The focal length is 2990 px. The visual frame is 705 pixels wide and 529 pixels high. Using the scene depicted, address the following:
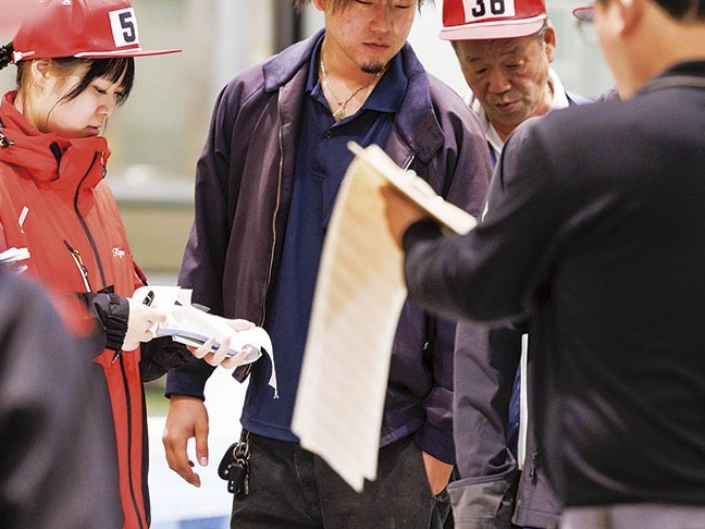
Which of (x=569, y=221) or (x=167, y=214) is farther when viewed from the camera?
(x=167, y=214)

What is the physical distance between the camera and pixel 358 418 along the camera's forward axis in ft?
13.0

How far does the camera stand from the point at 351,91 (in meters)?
6.09

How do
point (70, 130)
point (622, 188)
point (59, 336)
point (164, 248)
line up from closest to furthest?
1. point (59, 336)
2. point (622, 188)
3. point (70, 130)
4. point (164, 248)

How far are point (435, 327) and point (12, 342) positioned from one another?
11.4 feet

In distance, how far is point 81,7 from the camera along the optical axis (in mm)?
5527

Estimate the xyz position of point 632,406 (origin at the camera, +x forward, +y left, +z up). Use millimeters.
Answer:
(3474, -325, -165)

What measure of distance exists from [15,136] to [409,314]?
2.90 ft

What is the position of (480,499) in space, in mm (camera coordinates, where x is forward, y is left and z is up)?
(5055, -216, -397)

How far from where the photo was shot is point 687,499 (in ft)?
11.4

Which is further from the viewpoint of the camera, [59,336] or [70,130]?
[70,130]

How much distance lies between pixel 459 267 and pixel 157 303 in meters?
2.00

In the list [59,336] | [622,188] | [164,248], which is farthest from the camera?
[164,248]

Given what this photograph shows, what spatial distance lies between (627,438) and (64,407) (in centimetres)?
116

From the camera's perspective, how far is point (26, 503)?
242 centimetres

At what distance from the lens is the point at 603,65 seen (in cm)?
1452

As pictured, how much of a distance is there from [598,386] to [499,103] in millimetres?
3241

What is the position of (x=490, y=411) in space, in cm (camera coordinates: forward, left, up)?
(501, -23, -25)

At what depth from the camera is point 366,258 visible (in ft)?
13.0

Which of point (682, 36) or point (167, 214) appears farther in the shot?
point (167, 214)

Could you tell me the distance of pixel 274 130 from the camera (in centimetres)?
603

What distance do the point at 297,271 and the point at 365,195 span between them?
204 cm

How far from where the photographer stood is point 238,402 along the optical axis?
12.1 meters
